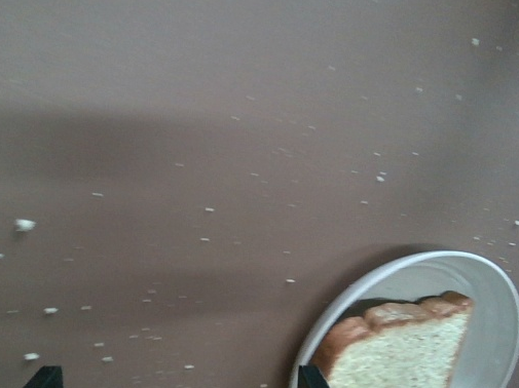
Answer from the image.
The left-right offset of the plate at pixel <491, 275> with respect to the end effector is 9in to the right.
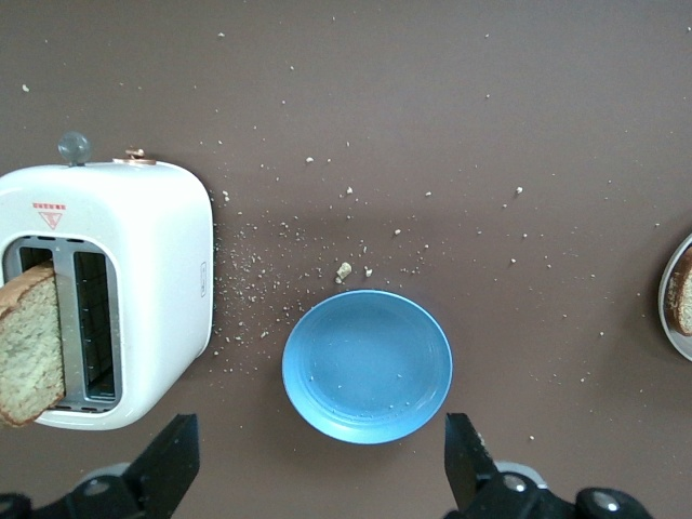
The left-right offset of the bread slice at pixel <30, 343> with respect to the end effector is 9in to the left.
